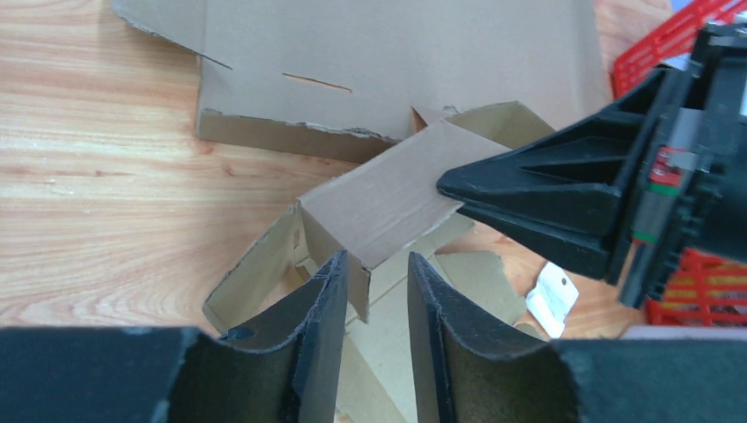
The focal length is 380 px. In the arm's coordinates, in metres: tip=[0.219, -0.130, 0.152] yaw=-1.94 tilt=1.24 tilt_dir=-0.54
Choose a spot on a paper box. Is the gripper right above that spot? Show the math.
Paper box: at (320, 68)
Where the gripper would land: (366, 263)
Offset right in the image ≈ 0.008 m, after correcting for the viewing angle (in raw pixels, the point is left of the landing spot)
Offset up in the image ≈ 0.187 m
Image right, in the arm's axes = (cos(yaw), sin(yaw)) = (cos(-1.94), sin(-1.94)) = (-0.361, -0.933)
Image up, in the arm's axes = (-sin(yaw), cos(yaw)) = (0.933, -0.361)
Move = offset right · image right + offset up · image up = 0.008 · (-0.361, -0.933) + 0.187 · (0.933, -0.361) = (0.172, -0.075) m
Goal = tip + move = (0.219, -0.130) + (0.172, -0.075) = (0.391, -0.205) m
Distance to move = √(0.172² + (-0.075)²) = 0.188 m
Lined up (within 0.02 m)? 0.188 ≥ 0.02, so no
